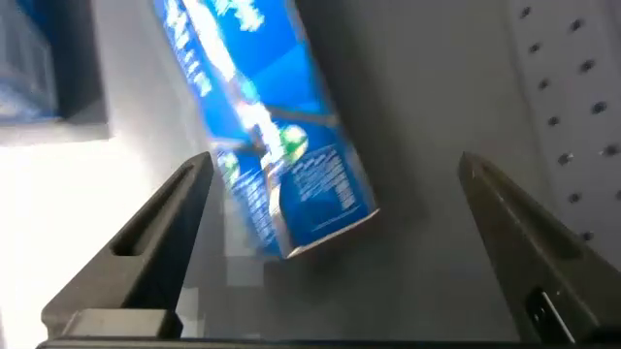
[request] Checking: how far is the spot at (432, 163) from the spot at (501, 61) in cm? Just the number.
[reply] 9.7
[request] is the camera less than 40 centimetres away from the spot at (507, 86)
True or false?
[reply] true
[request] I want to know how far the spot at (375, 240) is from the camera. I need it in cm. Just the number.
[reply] 17.3
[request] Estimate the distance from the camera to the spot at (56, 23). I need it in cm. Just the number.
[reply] 13.6
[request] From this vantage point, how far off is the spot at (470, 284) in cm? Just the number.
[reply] 19.1
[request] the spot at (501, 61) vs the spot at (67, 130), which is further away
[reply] spot at (501, 61)
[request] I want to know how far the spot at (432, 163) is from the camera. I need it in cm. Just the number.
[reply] 19.6
